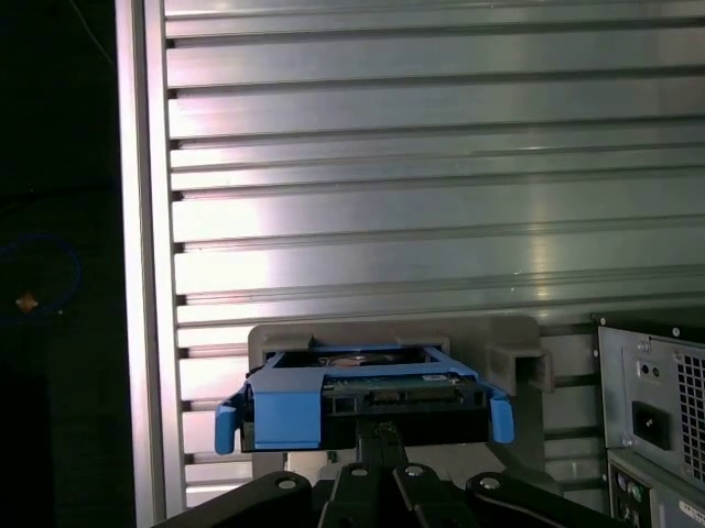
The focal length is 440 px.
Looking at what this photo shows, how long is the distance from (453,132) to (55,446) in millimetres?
1253

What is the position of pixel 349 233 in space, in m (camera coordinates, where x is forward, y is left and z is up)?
(0.332, 0.002, 0.027)

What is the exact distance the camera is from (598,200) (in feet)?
1.11

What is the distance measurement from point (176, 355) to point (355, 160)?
0.20 metres

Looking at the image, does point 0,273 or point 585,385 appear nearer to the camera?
point 585,385

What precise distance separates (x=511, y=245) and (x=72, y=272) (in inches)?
45.30

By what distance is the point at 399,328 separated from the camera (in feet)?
1.06

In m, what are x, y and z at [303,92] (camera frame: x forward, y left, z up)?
(0.333, 0.038, 0.135)

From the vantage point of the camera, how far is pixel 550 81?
33.8cm

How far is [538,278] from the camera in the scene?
33.4 centimetres

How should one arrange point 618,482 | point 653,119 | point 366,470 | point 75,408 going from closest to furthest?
point 366,470 < point 618,482 < point 653,119 < point 75,408

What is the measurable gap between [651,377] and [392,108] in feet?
0.87

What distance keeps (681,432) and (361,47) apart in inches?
13.47

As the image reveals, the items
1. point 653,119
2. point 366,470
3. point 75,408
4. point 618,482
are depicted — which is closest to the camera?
point 366,470

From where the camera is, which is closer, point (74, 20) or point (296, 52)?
point (296, 52)

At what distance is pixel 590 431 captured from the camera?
0.33m

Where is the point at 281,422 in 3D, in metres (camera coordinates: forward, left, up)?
(0.169, 0.028, -0.060)

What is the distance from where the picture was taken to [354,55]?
1.099ft

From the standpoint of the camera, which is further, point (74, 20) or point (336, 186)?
point (74, 20)

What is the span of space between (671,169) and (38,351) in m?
1.33

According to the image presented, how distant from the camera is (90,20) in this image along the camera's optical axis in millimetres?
1156

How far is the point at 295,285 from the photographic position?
12.94 inches

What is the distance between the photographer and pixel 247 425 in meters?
0.17
